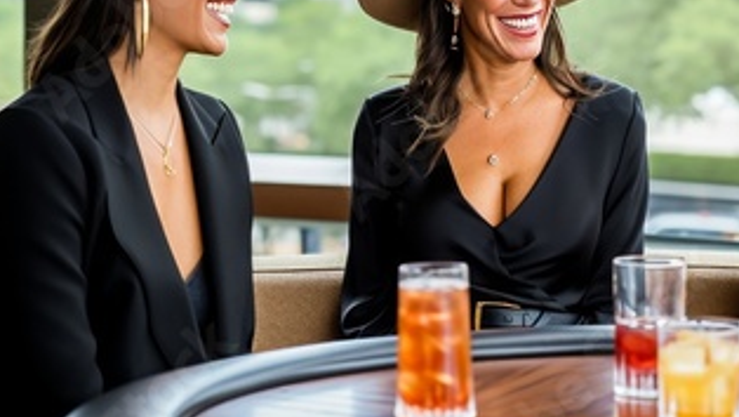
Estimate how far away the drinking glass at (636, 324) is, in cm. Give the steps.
Edges: (649, 256), (649, 398)
Real span: about 15.1 cm
Span in pixels = 398 - 256 = 142 px
Focal length: about 1600 px
Depth = focal length * real span / span in pixels = 1600 * 15.1 / 142 = 170.1 cm
